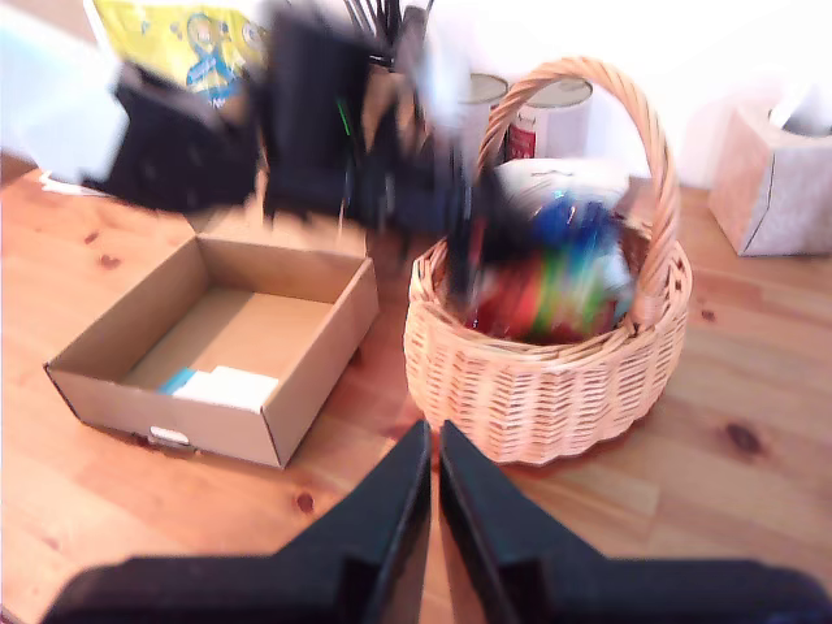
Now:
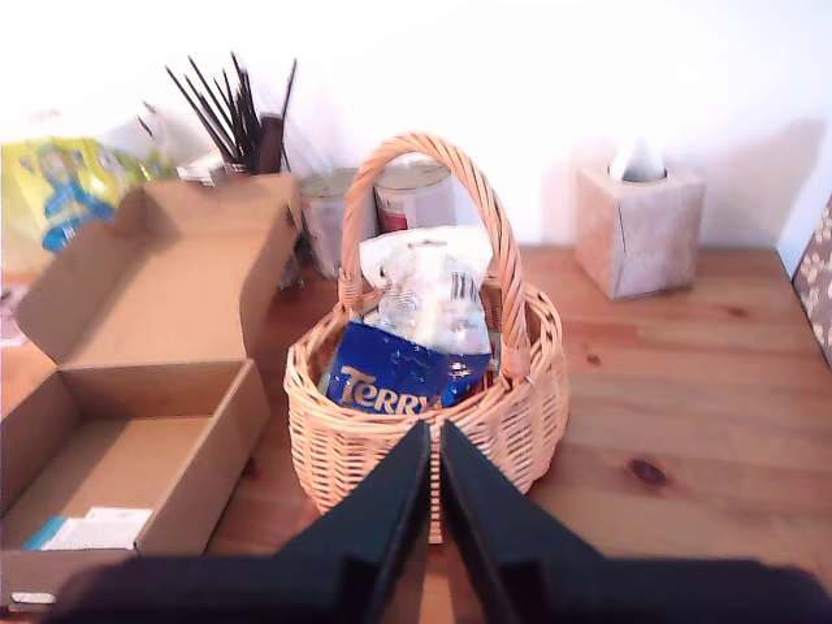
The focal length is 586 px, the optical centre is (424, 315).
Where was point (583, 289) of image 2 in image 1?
[709, 239]
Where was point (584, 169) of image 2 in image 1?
[741, 110]
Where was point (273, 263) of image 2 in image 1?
hidden
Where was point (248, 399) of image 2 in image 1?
[364, 295]
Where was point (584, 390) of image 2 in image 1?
[694, 345]
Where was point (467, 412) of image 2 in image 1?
[590, 351]
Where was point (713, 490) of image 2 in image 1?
[809, 468]
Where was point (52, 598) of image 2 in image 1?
[185, 439]
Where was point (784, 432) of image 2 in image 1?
out of view
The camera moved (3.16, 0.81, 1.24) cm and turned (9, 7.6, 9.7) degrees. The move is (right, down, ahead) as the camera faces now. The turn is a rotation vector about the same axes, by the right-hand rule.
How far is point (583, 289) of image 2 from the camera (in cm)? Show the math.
Match in image 1: (709, 239)
Lens distortion: small
With the camera's turn undone = (709, 239) rotated by (-9, -7.6, -9.7) degrees = (607, 295)
Parallax in x = 607 - 583 = 24 px
Pixels from centre = 607 - 424 = 183 px
Depth = (focal length * move right - pixels from centre * move ahead) / parallax = (586 * 3.16 - 183 * 1.24) / 24 = (1851.76 - 226.92) / 24 = 1624.84 / 24 = 67.7 cm
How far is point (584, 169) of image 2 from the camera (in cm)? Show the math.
Match in image 1: (741, 110)
Lens distortion: small
With the camera's turn undone = (741, 110) rotated by (-9, -7.6, -9.7) degrees = (608, 178)
Parallax in x = 608 - 584 = 24 px
Pixels from centre = 608 - 424 = 184 px
Depth = (focal length * move right - pixels from centre * move ahead) / parallax = (586 * 3.16 - 184 * 1.24) / 24 = (1851.76 - 228.16) / 24 = 1623.6 / 24 = 67.6 cm
